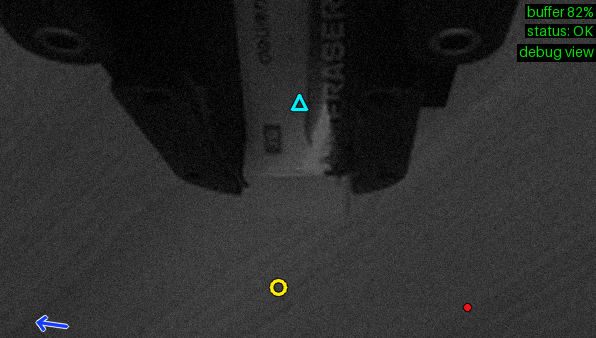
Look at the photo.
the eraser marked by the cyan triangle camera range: 9.6 centimetres
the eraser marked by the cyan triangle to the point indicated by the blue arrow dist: 9.5 centimetres
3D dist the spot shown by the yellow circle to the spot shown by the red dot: 4.3 centimetres
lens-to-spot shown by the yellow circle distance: 14.2 centimetres
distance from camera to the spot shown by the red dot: 14.1 centimetres
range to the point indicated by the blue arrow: 15.3 centimetres
